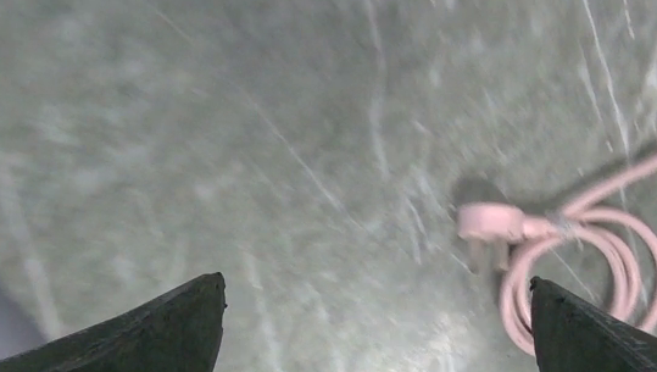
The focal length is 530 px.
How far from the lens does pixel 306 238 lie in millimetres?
320

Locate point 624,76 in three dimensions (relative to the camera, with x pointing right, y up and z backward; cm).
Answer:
(17.6, 6.6, -29.8)

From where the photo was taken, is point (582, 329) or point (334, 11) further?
point (334, 11)

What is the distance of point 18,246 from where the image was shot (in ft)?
1.097

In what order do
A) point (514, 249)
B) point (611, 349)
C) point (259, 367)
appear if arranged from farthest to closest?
point (259, 367) > point (514, 249) > point (611, 349)

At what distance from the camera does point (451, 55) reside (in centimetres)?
30.5

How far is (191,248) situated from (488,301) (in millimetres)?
184

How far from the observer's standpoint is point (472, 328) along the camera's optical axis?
0.316 meters

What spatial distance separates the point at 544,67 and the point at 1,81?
1.021ft

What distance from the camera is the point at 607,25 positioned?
0.972ft

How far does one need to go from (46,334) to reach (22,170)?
100mm

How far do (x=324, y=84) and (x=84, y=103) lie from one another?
0.452ft

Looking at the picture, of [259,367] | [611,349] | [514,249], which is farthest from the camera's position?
[259,367]

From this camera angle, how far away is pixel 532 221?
0.935 ft

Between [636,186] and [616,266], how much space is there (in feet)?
0.170

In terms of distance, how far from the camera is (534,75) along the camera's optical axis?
30.2cm

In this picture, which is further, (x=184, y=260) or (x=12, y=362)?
(x=184, y=260)

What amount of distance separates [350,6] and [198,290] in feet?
0.721

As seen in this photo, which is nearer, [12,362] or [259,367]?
[12,362]

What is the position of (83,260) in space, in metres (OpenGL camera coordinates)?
(-0.145, -0.045, -0.332)

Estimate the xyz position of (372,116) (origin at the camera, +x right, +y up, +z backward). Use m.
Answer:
(0.026, 0.040, -0.311)

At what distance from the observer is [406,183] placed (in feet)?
1.026

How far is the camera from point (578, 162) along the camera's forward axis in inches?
11.94
